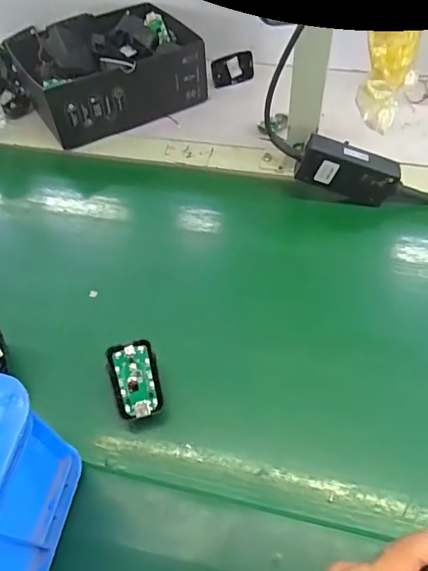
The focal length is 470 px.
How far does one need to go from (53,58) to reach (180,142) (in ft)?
0.706

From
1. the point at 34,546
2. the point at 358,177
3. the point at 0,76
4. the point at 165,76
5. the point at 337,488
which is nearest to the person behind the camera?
the point at 34,546

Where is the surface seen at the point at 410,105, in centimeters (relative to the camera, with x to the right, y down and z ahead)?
(29.6, -27.1, 70.8)

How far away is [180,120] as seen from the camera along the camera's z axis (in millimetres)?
711

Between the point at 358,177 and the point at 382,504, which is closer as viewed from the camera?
the point at 382,504

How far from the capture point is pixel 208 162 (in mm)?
644

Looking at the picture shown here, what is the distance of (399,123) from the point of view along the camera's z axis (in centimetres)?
68.8

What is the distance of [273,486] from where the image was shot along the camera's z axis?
1.261ft

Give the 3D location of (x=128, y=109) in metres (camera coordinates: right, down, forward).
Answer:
(-0.125, -0.256, 0.683)

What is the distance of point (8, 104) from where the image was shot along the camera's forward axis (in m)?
0.740

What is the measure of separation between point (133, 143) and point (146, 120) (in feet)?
0.194

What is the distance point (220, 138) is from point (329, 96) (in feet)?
0.682

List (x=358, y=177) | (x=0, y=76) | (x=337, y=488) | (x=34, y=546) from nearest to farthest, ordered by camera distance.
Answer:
(x=34, y=546) < (x=337, y=488) < (x=358, y=177) < (x=0, y=76)

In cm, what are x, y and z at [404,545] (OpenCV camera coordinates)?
(10.8, 14.7, 26.1)

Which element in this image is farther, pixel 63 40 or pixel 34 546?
pixel 63 40

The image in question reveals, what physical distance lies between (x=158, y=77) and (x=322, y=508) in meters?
0.590

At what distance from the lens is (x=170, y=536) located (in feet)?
1.172

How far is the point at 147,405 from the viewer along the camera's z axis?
1.353 feet

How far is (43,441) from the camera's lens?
13.05 inches

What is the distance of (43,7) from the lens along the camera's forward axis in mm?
1055

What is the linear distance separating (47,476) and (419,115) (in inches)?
26.76

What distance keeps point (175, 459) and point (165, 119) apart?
0.515 meters

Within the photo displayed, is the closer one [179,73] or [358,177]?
[358,177]
